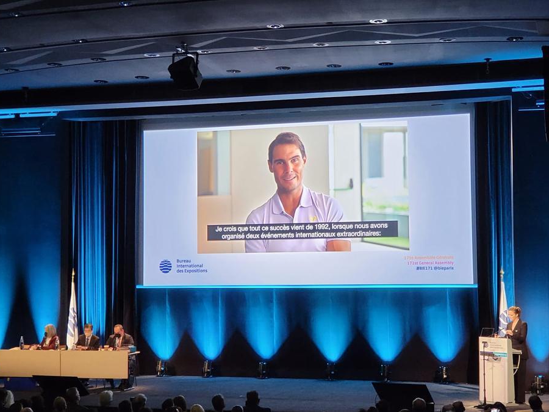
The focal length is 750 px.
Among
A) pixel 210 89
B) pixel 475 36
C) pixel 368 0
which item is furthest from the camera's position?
pixel 210 89

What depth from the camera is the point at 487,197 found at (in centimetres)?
1020

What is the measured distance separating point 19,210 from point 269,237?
163 inches

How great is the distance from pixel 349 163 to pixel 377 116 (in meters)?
0.77

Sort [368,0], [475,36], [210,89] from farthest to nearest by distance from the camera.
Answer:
1. [210,89]
2. [475,36]
3. [368,0]

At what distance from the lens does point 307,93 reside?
9788 millimetres

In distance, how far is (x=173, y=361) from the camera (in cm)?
1142

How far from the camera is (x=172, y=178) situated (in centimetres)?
1142

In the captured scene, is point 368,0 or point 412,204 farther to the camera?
point 412,204

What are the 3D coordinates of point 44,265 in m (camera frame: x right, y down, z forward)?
(-3.58, 0.93, 11.81)

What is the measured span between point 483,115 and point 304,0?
15.1ft

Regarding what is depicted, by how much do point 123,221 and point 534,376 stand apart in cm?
634

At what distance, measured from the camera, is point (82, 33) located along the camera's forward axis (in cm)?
763

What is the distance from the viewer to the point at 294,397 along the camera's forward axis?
9.22 metres

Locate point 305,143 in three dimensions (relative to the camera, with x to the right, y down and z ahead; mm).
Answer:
(445, -897, 10811)

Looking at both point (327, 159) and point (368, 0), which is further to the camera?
point (327, 159)

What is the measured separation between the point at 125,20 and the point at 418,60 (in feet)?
12.0

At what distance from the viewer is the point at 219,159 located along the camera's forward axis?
441 inches

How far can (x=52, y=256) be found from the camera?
11.8 metres

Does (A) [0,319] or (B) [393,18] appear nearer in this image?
(B) [393,18]

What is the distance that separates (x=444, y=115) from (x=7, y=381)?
7.07m

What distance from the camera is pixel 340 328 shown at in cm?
1073

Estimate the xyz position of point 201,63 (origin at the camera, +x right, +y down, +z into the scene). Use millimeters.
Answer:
(-883, -1724, 9136)
